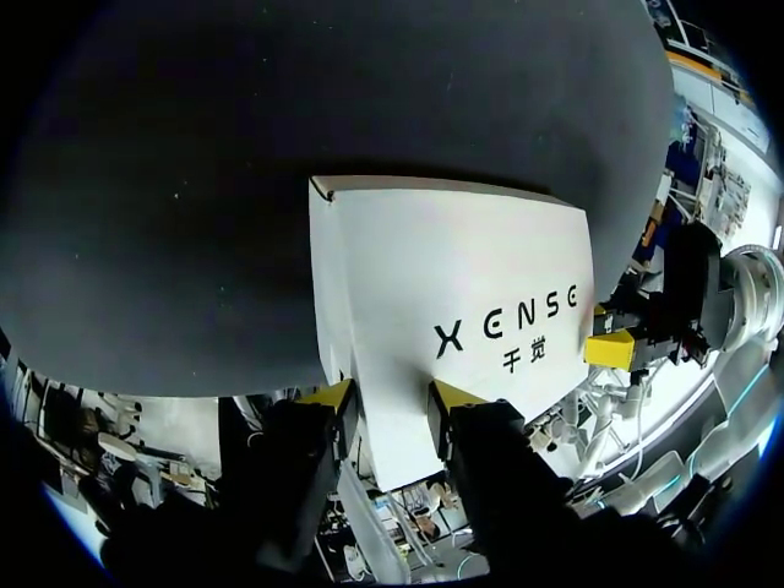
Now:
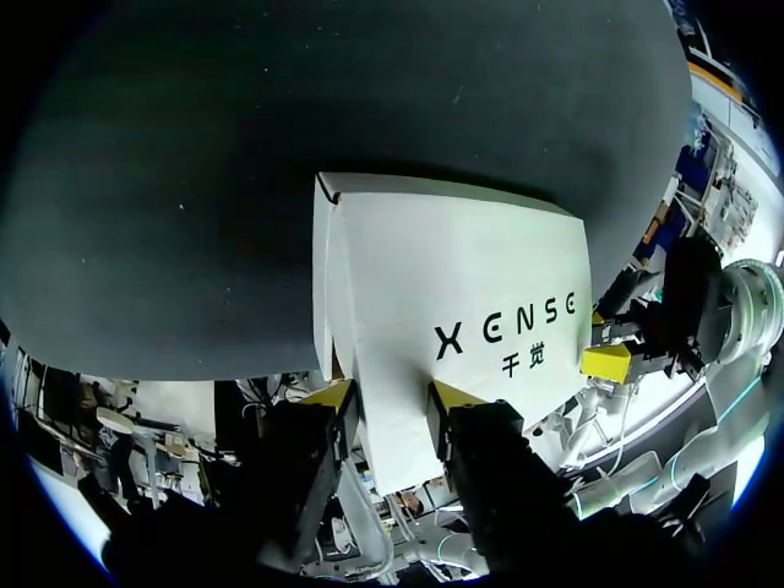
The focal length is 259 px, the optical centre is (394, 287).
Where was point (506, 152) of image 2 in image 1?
[500, 146]
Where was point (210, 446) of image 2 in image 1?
[215, 476]
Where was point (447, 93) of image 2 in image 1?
[438, 89]
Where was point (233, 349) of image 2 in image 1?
[232, 362]
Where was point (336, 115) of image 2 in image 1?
[333, 112]
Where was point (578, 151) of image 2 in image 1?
[570, 144]
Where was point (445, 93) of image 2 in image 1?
[436, 90]
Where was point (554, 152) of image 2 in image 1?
[546, 146]
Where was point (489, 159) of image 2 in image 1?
[484, 154]
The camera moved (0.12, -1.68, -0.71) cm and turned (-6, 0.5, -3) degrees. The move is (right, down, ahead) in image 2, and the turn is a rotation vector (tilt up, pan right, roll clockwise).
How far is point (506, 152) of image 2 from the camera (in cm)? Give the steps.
Match in image 1: (500, 146)
Lens distortion: too large to triangulate
Depth by eye: about 14.5 cm
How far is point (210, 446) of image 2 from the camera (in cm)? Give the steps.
Match in image 1: (215, 476)
Lens distortion: too large to triangulate
Depth by eye: about 212.1 cm
